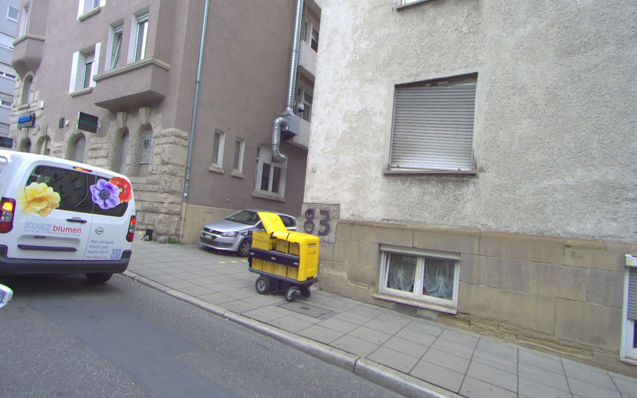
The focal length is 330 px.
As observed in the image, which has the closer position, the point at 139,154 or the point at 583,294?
the point at 583,294

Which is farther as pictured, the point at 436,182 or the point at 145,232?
the point at 145,232

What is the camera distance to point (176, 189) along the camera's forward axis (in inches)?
398

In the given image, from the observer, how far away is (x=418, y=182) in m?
5.97

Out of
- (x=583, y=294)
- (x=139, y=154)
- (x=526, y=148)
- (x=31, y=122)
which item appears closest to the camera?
(x=583, y=294)

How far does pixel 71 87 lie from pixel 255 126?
859cm

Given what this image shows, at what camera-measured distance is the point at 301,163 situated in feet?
51.6

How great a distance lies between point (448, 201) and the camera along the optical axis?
566 centimetres

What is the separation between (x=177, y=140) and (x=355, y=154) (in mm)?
6207

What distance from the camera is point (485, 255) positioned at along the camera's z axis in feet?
17.1

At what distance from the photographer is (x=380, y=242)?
617 cm

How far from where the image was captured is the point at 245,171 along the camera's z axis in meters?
12.6

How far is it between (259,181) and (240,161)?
140 cm

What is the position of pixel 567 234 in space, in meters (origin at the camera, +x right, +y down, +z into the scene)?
(3.62, 0.38, 4.78)

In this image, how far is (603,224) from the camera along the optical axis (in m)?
4.59

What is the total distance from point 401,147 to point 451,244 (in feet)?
6.53

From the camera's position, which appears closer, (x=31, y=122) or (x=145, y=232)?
(x=145, y=232)

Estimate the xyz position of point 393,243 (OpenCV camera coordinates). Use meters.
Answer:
(1.36, 0.63, 6.03)

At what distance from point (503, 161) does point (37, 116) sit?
787 inches

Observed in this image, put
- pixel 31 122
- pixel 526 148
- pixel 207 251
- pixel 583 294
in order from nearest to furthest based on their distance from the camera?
pixel 583 294 < pixel 526 148 < pixel 207 251 < pixel 31 122

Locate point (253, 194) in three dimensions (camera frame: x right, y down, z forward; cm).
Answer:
(-264, -52, 1299)

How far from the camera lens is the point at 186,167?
33.9 feet

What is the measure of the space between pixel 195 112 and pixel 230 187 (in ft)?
9.08
